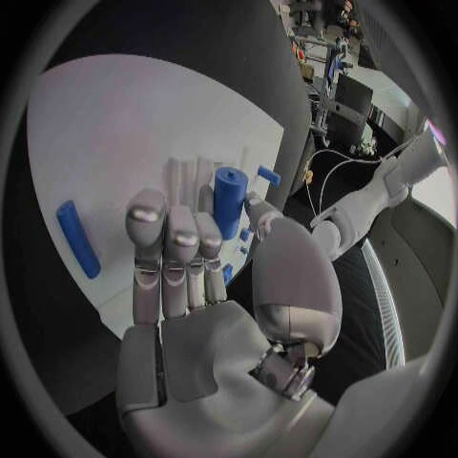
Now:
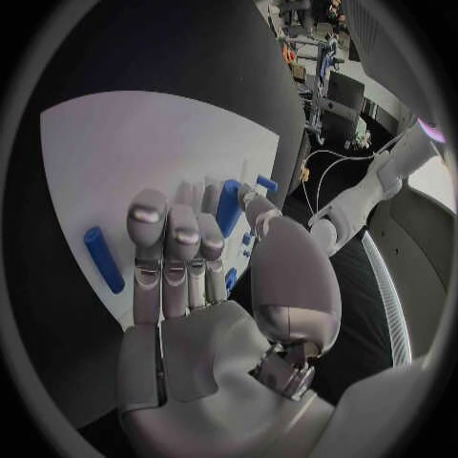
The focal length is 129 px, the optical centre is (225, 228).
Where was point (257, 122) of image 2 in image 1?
[260, 108]
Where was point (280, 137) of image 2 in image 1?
[284, 130]
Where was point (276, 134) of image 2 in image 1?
[281, 125]
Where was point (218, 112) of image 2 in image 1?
[217, 87]
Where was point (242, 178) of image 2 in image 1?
[242, 167]
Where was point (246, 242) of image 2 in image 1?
[244, 238]
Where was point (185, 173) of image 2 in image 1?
[175, 149]
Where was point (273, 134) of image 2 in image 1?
[278, 124]
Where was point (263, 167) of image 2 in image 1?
[266, 158]
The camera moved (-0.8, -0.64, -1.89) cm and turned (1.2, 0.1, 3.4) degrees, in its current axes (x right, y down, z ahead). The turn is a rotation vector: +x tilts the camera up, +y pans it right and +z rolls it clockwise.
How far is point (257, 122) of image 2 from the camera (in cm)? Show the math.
In image 1: (260, 108)
Lens distortion: too large to triangulate
Depth by eye ≈ 18.3 cm
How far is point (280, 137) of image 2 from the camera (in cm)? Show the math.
In image 1: (284, 130)
Lens distortion: too large to triangulate
Depth by eye ≈ 28.7 cm
